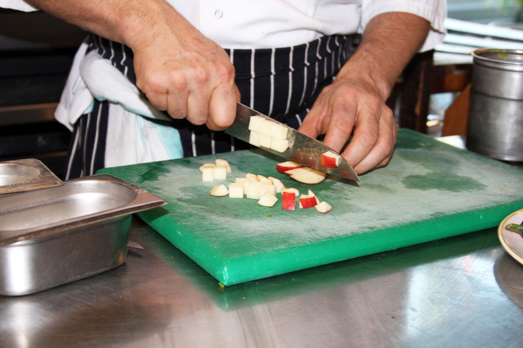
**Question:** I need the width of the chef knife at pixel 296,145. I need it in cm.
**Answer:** about 3.9 centimeters

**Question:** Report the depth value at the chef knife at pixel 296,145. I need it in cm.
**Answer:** about 115.7 centimeters

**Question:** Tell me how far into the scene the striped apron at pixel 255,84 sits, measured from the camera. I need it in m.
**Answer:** about 1.284 meters

